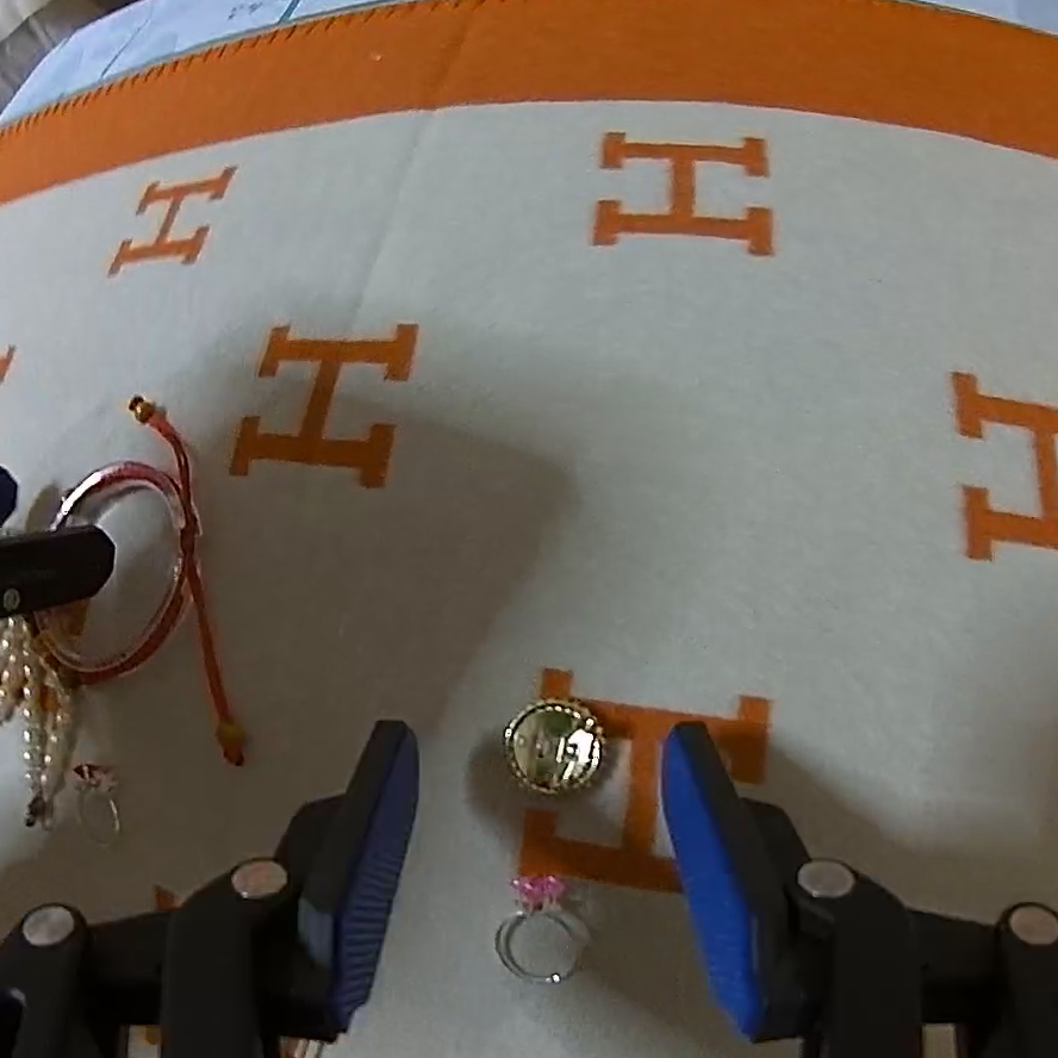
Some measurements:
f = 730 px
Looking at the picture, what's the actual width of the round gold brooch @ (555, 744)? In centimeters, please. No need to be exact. Looks like 2 cm.
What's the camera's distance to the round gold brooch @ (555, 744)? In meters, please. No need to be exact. Roughly 0.14 m.
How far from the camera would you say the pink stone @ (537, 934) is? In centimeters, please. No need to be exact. That's 13 cm.
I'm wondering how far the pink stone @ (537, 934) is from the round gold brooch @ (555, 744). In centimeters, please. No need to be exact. approx 4 cm
